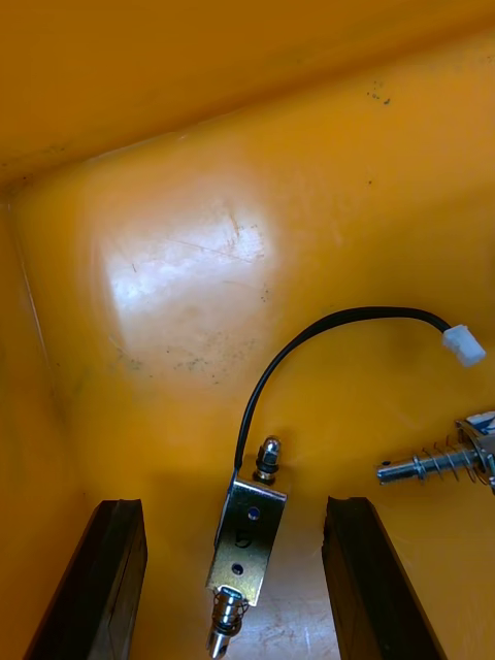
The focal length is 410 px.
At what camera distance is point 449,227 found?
0.101 meters

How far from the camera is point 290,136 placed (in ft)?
0.347

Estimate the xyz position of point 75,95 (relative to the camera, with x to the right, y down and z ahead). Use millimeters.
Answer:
(-37, -51, 91)

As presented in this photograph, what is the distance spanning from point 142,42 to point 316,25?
0.121 ft

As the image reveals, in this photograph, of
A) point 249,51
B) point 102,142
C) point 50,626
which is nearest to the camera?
point 50,626

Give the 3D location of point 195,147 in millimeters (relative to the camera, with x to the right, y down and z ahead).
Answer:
(-11, -47, 110)

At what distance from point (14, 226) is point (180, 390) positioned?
70 mm

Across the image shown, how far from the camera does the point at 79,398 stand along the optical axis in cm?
12.0

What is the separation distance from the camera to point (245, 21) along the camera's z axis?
8.0 centimetres

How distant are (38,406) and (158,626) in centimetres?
7.5

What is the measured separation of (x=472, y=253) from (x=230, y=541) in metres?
0.094

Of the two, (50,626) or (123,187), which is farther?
(123,187)

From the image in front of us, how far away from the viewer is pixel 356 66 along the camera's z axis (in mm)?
100

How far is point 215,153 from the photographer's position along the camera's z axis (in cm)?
10.9

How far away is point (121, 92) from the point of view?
0.304ft

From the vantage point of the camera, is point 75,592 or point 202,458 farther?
point 202,458

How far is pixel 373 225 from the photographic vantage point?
0.104 meters

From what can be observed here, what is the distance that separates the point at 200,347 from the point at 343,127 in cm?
6.9

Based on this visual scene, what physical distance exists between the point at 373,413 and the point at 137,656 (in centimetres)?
10.3

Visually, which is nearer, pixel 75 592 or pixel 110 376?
pixel 75 592

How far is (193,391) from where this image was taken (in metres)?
0.114

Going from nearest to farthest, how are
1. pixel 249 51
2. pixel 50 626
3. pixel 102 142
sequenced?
pixel 50 626 → pixel 249 51 → pixel 102 142

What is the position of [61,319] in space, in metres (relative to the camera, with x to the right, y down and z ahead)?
(-0.052, 0.000, 0.119)
